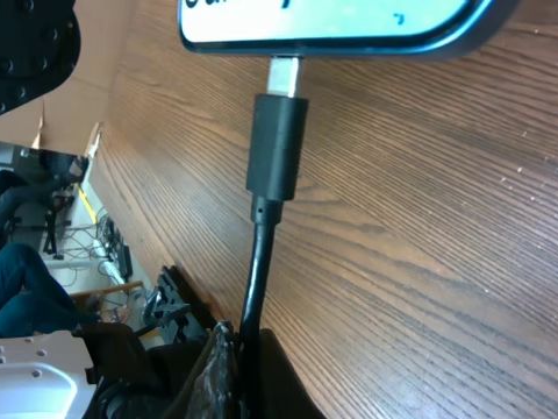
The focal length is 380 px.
Prompt: Along the viewing direction, how far away is the surface at column 400, row 104? I need it in cm. Leave out the unit.
Response: 30.9

Prompt: Is it the surface at column 501, row 262 or the charger at column 259, row 268 that's closer to the camera?
Response: charger at column 259, row 268

Prompt: What's the camera's distance to the surface at column 244, row 210? I need it in cm. Leave out the unit.
Response: 42.8

Prompt: Based on this photo, what's the distance between the surface at column 50, row 65 and the charger at column 259, row 268? I need it in cm. Leave out the unit.
Response: 15.0

